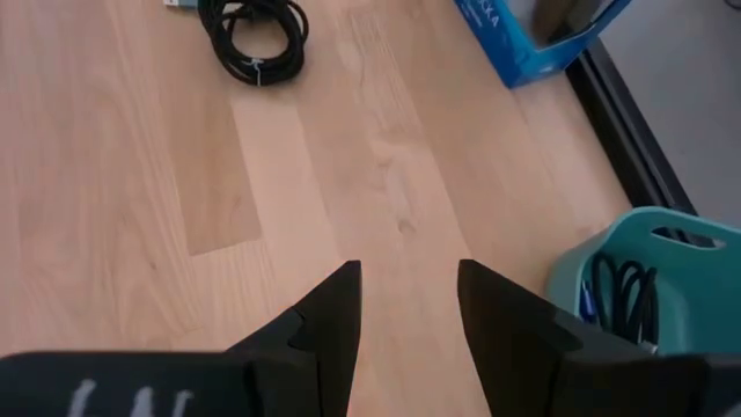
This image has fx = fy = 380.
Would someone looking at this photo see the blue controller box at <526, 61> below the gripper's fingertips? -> No.
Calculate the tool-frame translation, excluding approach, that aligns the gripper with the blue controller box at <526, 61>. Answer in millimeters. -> 115 mm to the right; 63 mm up.
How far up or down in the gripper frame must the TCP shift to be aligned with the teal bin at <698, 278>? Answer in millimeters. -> 84 mm down.
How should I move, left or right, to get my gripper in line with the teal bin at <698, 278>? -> Right.
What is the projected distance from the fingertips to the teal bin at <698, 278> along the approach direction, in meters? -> 0.139 m.
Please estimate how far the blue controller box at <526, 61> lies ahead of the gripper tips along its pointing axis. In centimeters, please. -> 22.9 cm.
